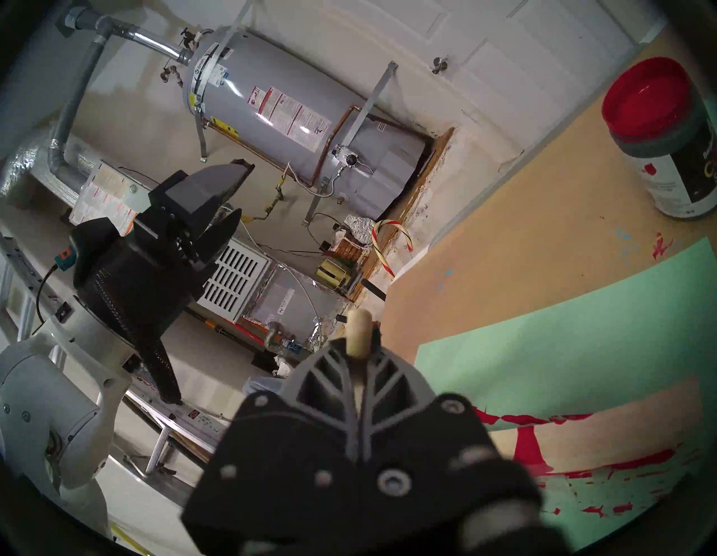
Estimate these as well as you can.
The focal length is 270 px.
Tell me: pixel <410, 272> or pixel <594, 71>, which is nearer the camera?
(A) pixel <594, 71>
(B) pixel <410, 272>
(B)
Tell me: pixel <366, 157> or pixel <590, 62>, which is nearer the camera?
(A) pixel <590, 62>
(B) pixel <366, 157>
(A)
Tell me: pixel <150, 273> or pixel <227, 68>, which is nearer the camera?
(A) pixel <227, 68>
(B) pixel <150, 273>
(B)
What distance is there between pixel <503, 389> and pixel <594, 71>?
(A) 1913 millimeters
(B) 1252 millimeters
(B)
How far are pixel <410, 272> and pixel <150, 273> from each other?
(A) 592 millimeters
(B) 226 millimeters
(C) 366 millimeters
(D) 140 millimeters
(C)
